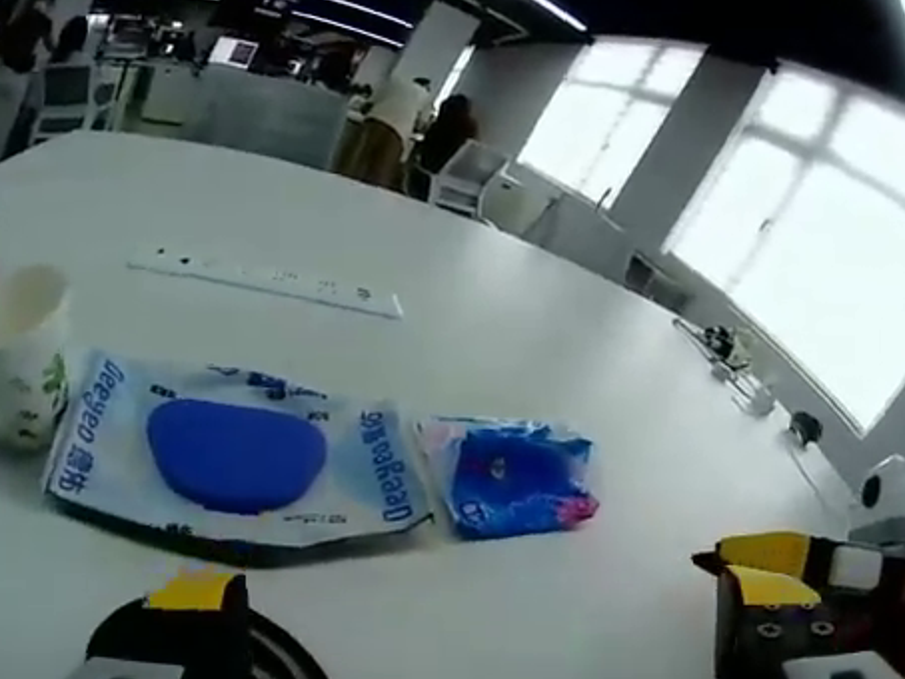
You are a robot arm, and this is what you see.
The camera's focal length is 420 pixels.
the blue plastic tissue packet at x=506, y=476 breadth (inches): 3.1
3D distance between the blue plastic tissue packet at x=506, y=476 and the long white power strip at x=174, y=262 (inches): 14.4
